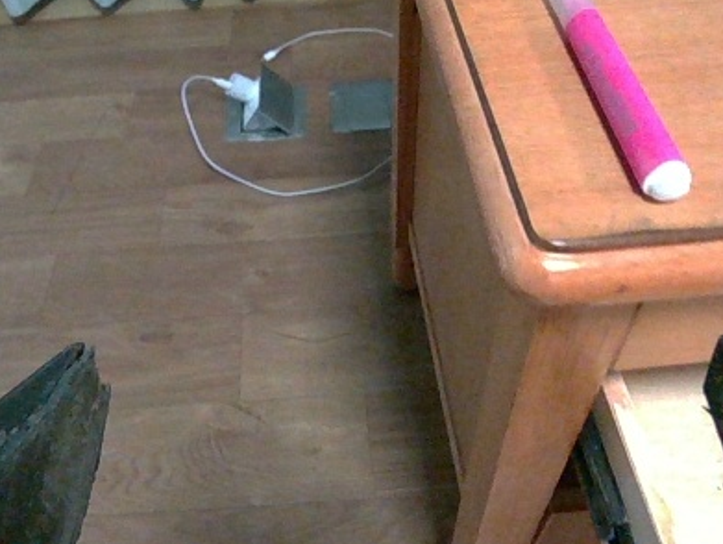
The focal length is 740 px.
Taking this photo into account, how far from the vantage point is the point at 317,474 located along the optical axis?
744 millimetres

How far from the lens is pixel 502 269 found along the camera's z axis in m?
0.253

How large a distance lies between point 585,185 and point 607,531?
0.185 m

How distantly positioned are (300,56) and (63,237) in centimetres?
49.3

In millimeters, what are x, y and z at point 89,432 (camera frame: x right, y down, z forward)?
(-36, 21, 96)

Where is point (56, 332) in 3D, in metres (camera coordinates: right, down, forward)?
(-0.359, 0.070, 0.854)

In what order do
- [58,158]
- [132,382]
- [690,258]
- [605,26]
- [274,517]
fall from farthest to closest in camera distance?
[58,158] → [132,382] → [274,517] → [605,26] → [690,258]

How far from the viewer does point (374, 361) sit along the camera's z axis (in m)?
0.826

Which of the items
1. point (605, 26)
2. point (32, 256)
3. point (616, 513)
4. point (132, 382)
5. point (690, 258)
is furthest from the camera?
point (32, 256)

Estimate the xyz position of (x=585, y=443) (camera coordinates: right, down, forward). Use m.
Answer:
(0.108, 0.082, 0.367)

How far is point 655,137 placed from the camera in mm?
253

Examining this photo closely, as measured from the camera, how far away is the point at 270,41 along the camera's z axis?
1.221 metres

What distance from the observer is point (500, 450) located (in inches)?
14.62

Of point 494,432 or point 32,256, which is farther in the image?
point 32,256

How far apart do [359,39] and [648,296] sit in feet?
3.467

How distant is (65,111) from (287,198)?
1.345ft

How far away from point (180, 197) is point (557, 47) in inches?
29.66

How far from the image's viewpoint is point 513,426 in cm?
34.8

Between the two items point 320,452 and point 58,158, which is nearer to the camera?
point 320,452

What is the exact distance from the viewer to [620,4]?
1.109ft

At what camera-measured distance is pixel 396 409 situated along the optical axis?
2.584ft

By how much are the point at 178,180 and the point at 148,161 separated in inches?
2.43

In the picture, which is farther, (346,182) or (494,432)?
(346,182)
